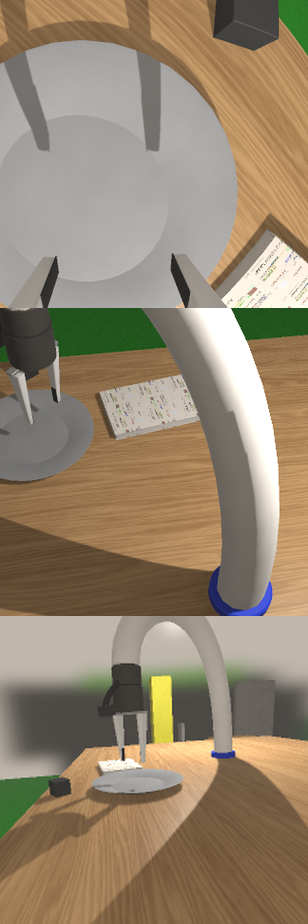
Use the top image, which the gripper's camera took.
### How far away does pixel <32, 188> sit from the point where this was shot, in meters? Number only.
0.16

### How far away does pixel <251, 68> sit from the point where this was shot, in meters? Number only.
0.18

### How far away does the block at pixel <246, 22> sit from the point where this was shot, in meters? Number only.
0.14

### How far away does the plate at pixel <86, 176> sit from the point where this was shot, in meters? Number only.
0.16

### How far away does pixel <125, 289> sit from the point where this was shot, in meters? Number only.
0.17

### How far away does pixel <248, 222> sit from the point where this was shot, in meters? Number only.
0.19

